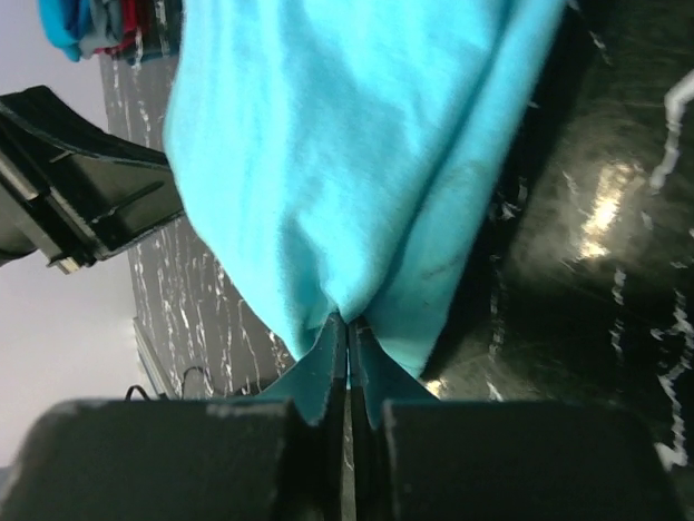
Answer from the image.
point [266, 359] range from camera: 11 in
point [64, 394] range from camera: 32 in
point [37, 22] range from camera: 23 in
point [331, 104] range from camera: 5 in
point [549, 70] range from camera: 4 in
